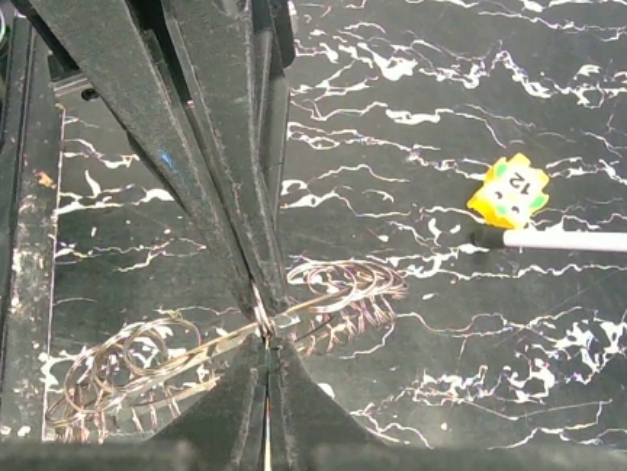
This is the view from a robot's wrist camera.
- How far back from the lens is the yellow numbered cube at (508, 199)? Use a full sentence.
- From the lens, the yellow numbered cube at (508, 199) is about 48.7 cm away.
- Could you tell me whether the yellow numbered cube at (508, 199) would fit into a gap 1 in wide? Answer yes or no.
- No
